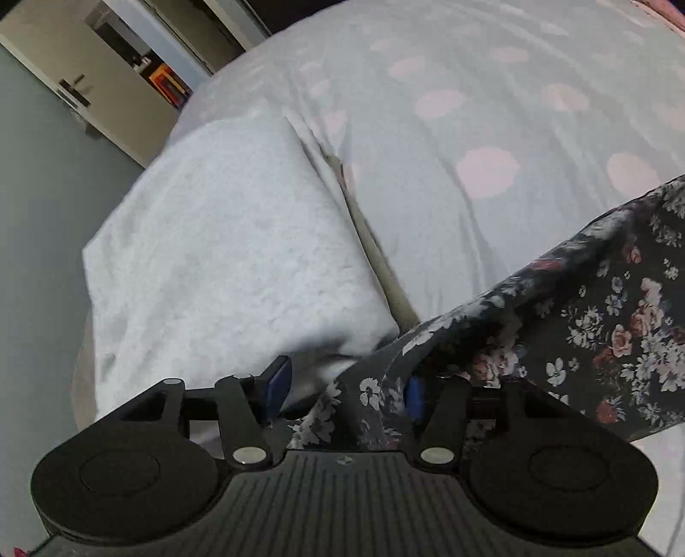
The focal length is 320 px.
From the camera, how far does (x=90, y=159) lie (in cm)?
132.4

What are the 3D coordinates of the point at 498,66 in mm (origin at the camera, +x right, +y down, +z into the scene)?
(236, -343, 366)

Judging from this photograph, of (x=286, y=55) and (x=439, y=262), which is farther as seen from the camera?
(x=286, y=55)

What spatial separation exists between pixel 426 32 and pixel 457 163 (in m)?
0.44

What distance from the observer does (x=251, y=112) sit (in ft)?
2.06

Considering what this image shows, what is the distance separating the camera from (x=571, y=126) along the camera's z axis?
0.27 meters

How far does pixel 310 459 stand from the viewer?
0.200 ft

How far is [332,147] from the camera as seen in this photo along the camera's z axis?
0.43 m

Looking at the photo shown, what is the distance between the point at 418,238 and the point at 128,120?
220.4cm

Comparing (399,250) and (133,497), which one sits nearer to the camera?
(133,497)

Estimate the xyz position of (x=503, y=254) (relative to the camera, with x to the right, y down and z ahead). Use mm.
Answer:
(140, -31, 259)

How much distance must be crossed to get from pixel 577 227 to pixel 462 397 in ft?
0.81

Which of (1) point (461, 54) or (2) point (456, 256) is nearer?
(2) point (456, 256)

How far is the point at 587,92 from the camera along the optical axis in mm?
279

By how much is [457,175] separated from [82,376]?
2.014ft

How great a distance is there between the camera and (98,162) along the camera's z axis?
137.6 centimetres

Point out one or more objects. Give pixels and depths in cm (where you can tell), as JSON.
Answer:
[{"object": "dark floral garment", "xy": [600, 326]}, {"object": "pale dotted bedsheet", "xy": [471, 107], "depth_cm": 34.9}, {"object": "folded white-grey garment", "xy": [223, 266]}]

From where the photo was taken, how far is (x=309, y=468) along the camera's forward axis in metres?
0.06
